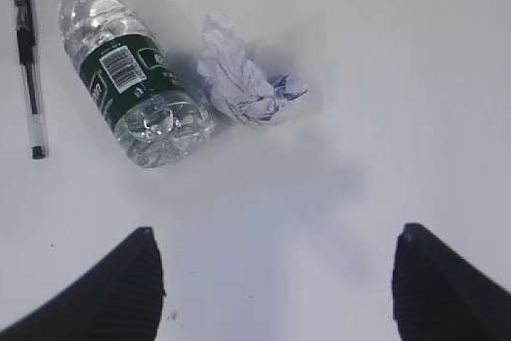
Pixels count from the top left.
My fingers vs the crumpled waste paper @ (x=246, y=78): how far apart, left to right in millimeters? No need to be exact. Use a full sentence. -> The lateral shift required before the jaws line up with the crumpled waste paper @ (x=246, y=78) is 14mm left.
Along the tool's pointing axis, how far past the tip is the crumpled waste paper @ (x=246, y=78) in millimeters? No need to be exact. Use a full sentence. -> The approach-axis offset between the TCP and the crumpled waste paper @ (x=246, y=78) is 202mm.
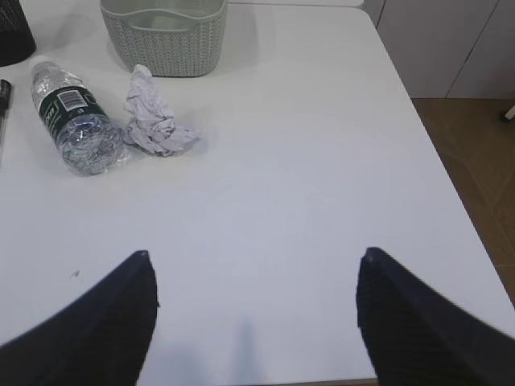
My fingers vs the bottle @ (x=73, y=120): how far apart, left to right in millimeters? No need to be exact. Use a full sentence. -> The lateral shift required before the jaws line up with the bottle @ (x=73, y=120) is 172mm left.
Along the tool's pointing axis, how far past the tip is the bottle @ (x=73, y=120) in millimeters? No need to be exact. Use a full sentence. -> The approach-axis offset between the TCP and the bottle @ (x=73, y=120) is 281mm.
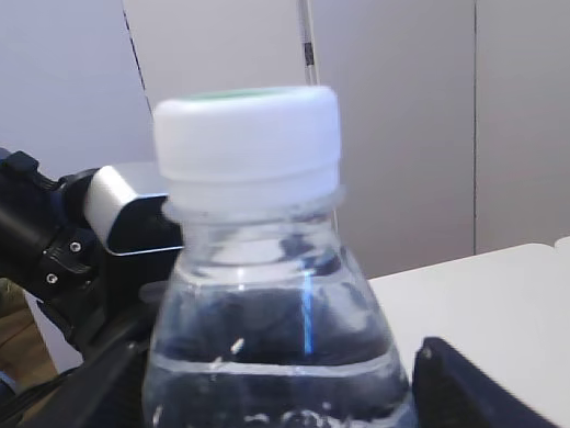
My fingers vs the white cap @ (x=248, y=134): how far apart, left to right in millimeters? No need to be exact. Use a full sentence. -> The lateral shift required before the jaws line up with the white cap @ (x=248, y=134) is 5mm left.
